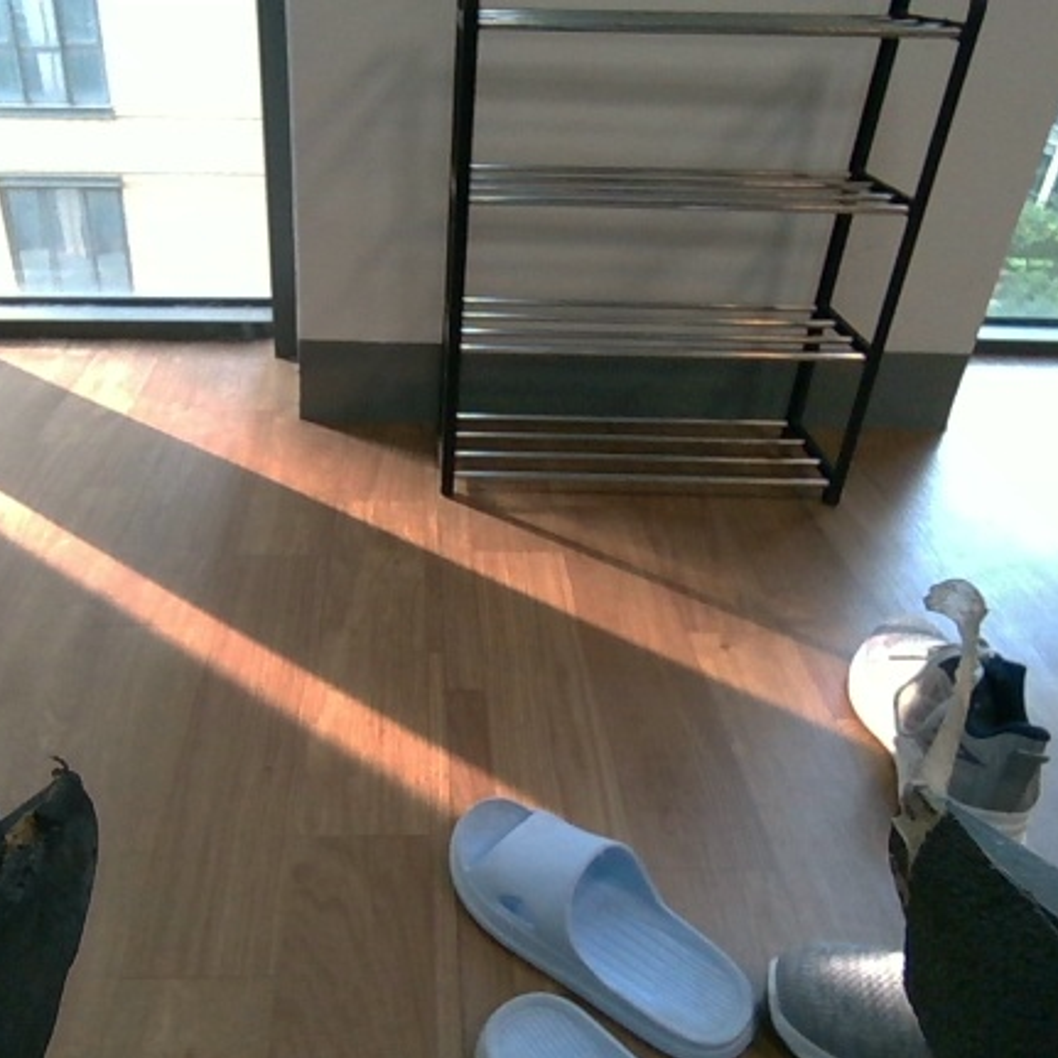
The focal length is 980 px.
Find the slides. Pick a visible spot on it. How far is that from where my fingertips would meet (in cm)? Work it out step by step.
Where the fingertips would meet: pixel (482, 808), depth ≈ 10.2 cm
Slides: pixel (595, 921), depth ≈ 66.7 cm
Forward = object depth - fingertip depth = 66.7 - 10.2 = 56.5 cm
Right of the fingertips ≈ 12.7 cm
Down from the fingertips ≈ 19.7 cm
Straight-line distance = √(forward² + right² + down²) = √(56.5² + 12.7² + 19.7²) = 61.2 cm
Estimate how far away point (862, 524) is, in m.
1.146
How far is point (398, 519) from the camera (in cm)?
115.9
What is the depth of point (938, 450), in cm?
131.9
